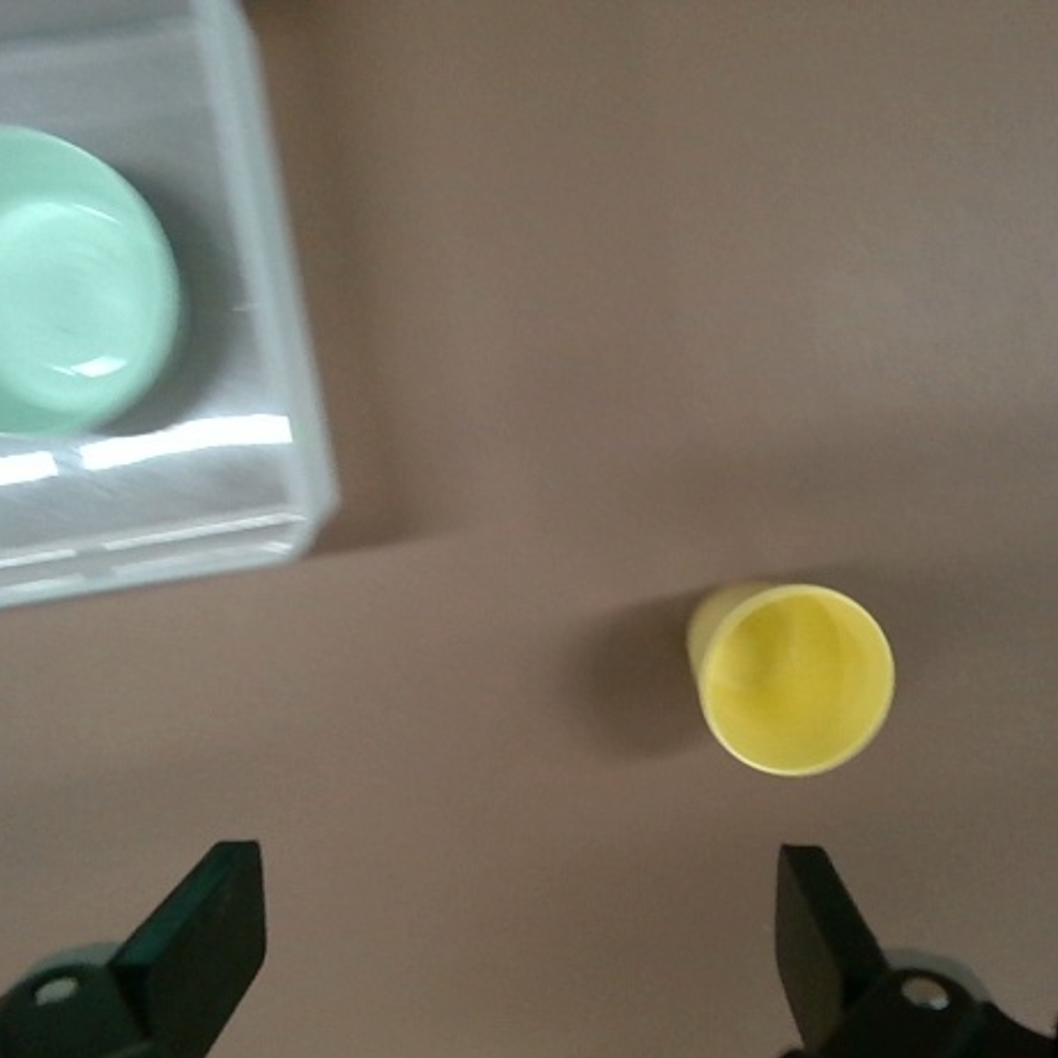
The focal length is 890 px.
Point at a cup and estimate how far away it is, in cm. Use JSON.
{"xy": [790, 656], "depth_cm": 42.3}
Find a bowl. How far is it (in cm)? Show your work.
Location: (12, 281)
Endpoints: (14, 127), (14, 433)
Size in the image = 433 - 127 = 306 px
True size: about 12.5 cm
Distance = focal length * true size / size in the image = 890 * 12.5 / 306 = 36.4 cm
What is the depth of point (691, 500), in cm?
42.2
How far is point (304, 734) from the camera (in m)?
0.423
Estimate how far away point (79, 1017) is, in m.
0.102
